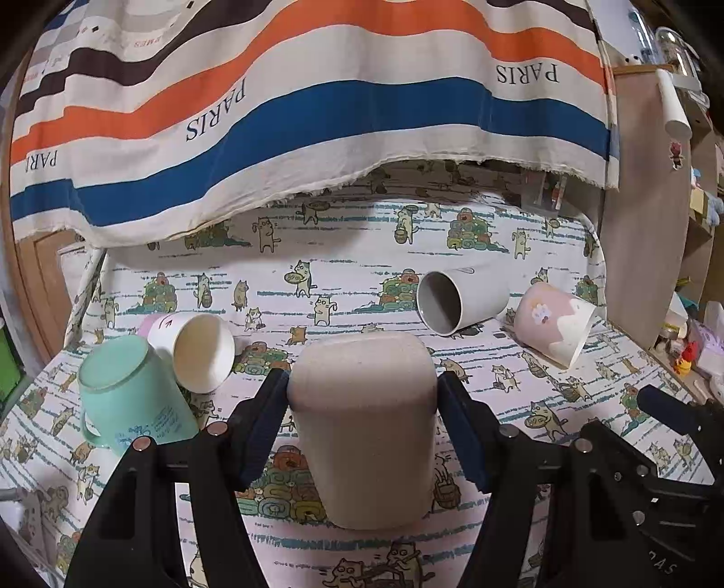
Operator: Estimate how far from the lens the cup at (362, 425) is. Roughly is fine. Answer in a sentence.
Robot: It's roughly 4 in from the lens.
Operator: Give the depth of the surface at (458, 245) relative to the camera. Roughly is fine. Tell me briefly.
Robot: Close to 15 in.
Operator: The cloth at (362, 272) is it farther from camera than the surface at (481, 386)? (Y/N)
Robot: Y.
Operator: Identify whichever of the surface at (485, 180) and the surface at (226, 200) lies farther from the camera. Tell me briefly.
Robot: Looks like the surface at (485, 180).
